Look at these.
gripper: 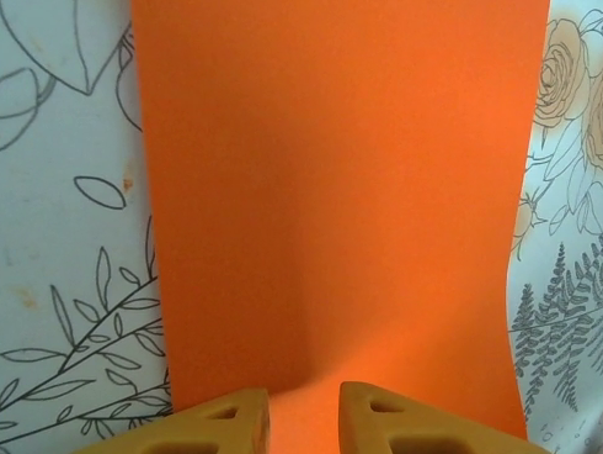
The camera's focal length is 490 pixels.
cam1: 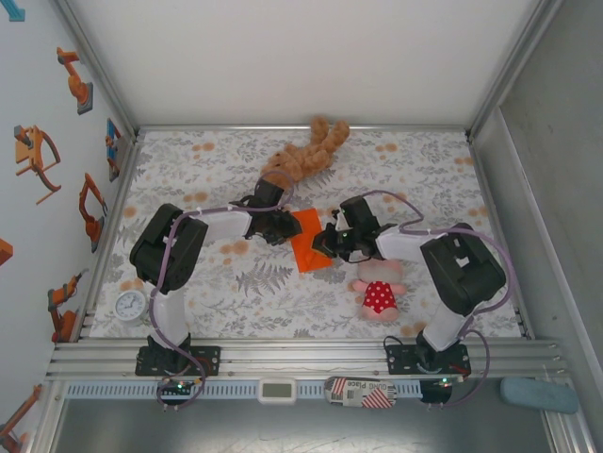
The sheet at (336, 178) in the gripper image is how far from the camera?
About 3.4 inches
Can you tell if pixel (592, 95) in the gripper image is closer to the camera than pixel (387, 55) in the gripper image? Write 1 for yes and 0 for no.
0
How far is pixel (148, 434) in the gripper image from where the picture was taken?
About 2.8 inches
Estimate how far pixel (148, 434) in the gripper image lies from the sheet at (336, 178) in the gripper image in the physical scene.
About 2.0 inches
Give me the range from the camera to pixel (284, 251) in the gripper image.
About 3.3 inches
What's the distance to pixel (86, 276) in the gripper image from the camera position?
About 2.6 inches
